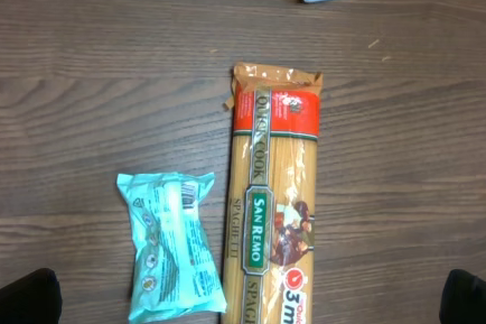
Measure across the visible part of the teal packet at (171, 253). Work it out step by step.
True span: about 12.3 cm
Endpoints: (165, 173), (177, 316)
Span in pixels = sqrt((177 - 165)^2 + (316 - 173)^2) = 144 px
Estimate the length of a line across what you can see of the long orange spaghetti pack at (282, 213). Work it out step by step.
True span: about 8.1 cm
Endpoints: (228, 212), (314, 215)
Span in pixels = sqrt((314 - 228)^2 + (215 - 212)^2) = 86 px
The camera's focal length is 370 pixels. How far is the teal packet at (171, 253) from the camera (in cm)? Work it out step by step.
Depth = focal length * true span / span in pixels = 370 * 12.3 / 144 = 31.6 cm
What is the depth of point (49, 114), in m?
0.327
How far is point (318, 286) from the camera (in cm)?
37.0
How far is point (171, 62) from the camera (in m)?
0.362
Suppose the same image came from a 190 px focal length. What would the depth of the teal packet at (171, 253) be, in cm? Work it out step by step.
Depth = focal length * true span / span in pixels = 190 * 12.3 / 144 = 16.2 cm
